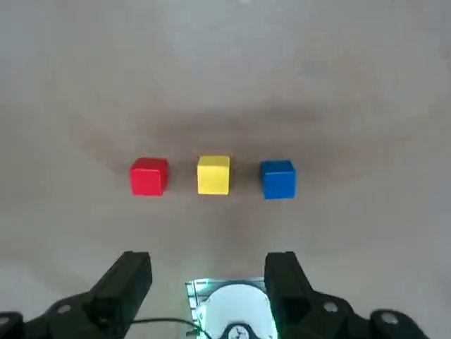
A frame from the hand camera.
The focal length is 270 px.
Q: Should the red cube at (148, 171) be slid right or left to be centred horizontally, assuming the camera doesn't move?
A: right
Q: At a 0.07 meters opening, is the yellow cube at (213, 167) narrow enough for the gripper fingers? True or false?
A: true
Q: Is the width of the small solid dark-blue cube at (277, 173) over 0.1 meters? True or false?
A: false
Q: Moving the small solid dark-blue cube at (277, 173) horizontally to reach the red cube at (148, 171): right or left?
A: left
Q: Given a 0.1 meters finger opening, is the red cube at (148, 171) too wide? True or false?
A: false
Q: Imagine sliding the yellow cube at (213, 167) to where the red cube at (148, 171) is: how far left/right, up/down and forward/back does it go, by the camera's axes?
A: left 0.102 meters, then down 0.005 meters, then back 0.002 meters
